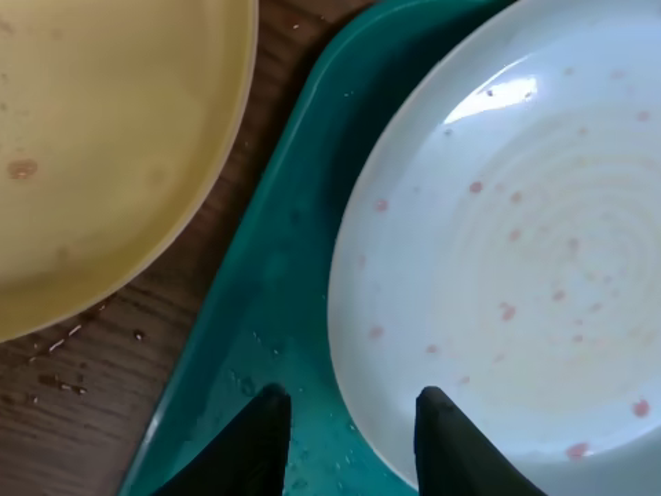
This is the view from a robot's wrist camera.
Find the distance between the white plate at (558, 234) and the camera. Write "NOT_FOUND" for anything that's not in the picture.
about 145 millimetres
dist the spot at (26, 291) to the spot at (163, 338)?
about 42 millimetres
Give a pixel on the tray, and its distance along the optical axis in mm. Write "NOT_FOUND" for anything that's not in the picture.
(271, 296), 151 millimetres
